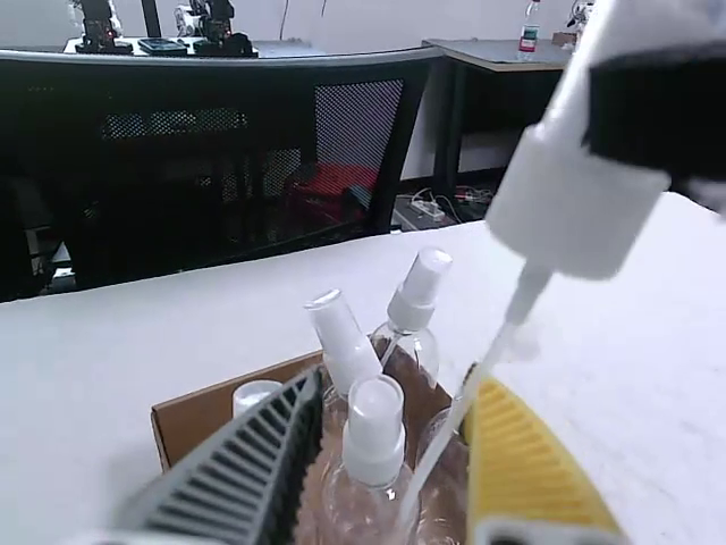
Between the point at (496, 526) and the point at (120, 365), the more distant from the lens is the point at (120, 365).
From the lens, the point at (593, 446) is about 38 centimetres away.
In the real scene, the point at (593, 446) and the point at (640, 478) are separated by 4 centimetres, point to point.
Seen from the camera, of the point at (668, 435) and the point at (532, 435) the further one is the point at (668, 435).
Of the point at (640, 478) and the point at (246, 480), the camera is farther from the point at (640, 478).
The Euclidean distance from the point at (246, 480) to the point at (532, 435) measures 6 centimetres.
